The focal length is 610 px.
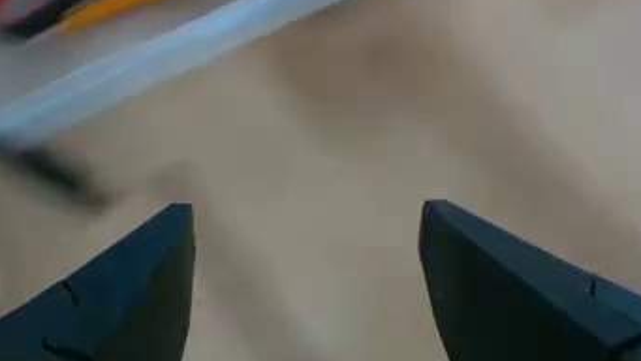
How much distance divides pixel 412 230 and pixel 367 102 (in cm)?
4.8

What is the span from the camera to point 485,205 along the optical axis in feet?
0.665

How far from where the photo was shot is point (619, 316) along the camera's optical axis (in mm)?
71

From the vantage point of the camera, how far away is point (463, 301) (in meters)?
0.094

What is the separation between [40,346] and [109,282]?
15 millimetres

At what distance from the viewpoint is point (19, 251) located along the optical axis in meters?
0.226

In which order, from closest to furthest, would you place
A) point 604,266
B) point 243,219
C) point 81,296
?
point 81,296
point 604,266
point 243,219

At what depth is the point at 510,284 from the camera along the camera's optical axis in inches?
3.20

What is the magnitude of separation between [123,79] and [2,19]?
0.194ft

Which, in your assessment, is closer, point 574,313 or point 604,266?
point 574,313

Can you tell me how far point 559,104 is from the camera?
0.680 ft

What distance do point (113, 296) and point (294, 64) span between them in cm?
16.9

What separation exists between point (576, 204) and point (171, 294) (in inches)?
5.91

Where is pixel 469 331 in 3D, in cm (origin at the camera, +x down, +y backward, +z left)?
(2.2, -9.3, -2.1)

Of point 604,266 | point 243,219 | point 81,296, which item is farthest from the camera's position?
point 243,219

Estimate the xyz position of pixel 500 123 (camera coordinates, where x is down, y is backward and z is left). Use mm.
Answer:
(-19, -209, -59)

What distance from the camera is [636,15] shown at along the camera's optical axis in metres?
0.210

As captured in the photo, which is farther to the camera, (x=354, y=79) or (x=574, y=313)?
(x=354, y=79)

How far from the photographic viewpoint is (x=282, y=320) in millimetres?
203

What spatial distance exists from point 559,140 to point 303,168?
84mm

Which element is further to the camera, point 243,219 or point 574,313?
point 243,219

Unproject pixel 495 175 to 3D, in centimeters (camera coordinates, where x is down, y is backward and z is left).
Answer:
(-0.2, -20.5, -5.6)

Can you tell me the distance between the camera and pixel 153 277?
0.075 metres
